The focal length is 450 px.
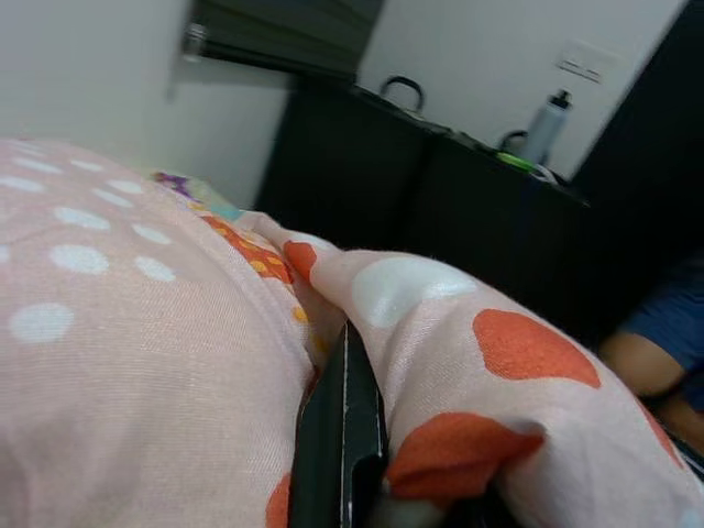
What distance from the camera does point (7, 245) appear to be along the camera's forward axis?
73 mm

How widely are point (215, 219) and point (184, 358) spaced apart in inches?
2.82

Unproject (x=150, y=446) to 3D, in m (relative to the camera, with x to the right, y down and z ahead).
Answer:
(-0.029, 0.026, 0.064)

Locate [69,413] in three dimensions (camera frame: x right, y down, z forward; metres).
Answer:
(-0.039, 0.021, 0.061)

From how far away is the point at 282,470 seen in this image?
69 millimetres

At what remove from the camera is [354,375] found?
76mm

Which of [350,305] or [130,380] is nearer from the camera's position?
[130,380]

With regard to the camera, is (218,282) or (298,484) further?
(218,282)

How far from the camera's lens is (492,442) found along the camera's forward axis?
58 mm

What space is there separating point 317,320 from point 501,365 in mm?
62

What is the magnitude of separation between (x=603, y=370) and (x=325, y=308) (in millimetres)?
65

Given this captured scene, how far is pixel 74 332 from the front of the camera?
6.7 cm

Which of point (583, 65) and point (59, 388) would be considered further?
point (583, 65)

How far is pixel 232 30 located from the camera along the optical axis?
0.934 meters

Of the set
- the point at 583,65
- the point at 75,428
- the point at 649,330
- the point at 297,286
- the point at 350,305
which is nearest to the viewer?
the point at 75,428

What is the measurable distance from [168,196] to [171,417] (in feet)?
0.308

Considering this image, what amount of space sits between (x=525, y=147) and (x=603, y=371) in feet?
4.193

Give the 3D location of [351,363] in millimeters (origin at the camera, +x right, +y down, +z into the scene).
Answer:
(-1, 18, 79)

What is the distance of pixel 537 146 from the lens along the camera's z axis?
1213 mm

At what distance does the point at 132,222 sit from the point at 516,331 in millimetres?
85

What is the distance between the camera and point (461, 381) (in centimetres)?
6.4

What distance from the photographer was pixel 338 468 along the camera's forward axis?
64 mm

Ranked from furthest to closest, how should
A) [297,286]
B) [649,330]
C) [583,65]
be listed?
[583,65], [649,330], [297,286]
